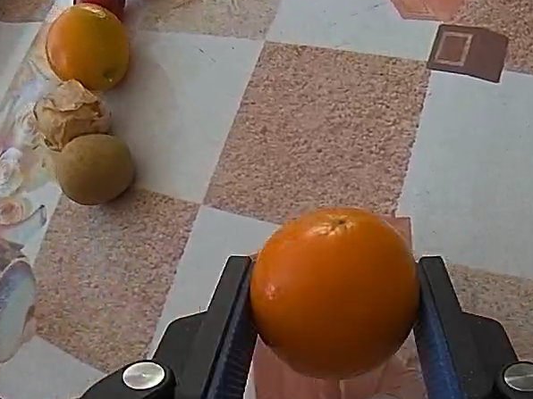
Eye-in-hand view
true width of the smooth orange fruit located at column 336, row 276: 3 cm.
